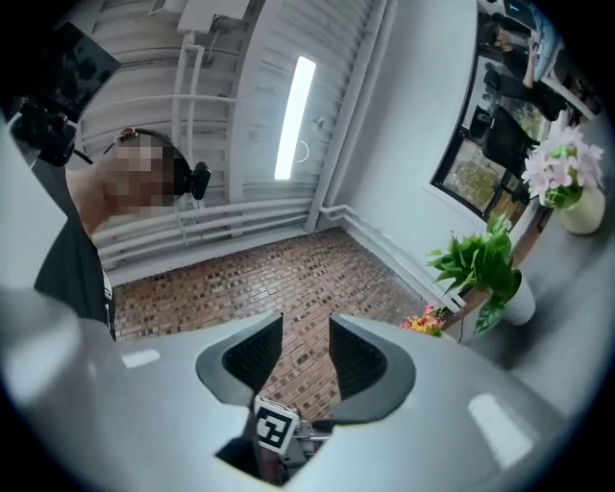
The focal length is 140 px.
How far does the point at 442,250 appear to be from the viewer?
5.075 ft

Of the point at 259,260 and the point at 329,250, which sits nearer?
the point at 259,260

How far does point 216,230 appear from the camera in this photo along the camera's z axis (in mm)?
1692

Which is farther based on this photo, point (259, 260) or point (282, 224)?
point (282, 224)

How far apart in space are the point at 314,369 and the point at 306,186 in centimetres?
259.2

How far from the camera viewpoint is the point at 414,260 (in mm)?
1704

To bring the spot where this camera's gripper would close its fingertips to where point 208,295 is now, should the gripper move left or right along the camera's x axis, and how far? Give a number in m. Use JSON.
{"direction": "left", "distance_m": 0.951}

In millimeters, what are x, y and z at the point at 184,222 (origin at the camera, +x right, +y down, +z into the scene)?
(-1317, -233, 1286)

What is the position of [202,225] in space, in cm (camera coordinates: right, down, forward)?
(-111.4, -19.9, 134.1)

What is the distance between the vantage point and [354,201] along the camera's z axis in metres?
2.47

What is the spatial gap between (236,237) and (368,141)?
8.309 ft

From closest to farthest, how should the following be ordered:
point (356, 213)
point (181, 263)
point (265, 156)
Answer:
point (181, 263) → point (265, 156) → point (356, 213)

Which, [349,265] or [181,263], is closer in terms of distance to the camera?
[181,263]

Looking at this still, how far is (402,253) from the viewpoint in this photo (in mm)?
1843

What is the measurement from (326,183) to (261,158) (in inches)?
37.85

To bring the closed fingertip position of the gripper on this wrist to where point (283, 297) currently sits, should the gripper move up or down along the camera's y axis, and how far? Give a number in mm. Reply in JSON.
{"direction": "down", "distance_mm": 496}

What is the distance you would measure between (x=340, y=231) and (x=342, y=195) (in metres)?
0.68

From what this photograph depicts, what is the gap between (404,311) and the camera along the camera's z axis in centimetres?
160.4

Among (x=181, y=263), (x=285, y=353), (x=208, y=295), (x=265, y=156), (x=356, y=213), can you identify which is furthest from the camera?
(x=356, y=213)

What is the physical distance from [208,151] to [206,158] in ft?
0.26

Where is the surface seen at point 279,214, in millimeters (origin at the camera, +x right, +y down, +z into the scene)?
(-387, -405, 1961)

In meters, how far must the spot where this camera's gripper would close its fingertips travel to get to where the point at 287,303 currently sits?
1.41

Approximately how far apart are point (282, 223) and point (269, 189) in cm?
57.7

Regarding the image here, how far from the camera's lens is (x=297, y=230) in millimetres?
2404

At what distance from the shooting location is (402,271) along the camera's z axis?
6.861 ft

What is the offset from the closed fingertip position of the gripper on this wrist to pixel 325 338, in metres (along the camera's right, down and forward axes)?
(0.174, 0.820, 1.085)

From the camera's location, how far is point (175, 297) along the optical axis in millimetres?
1062
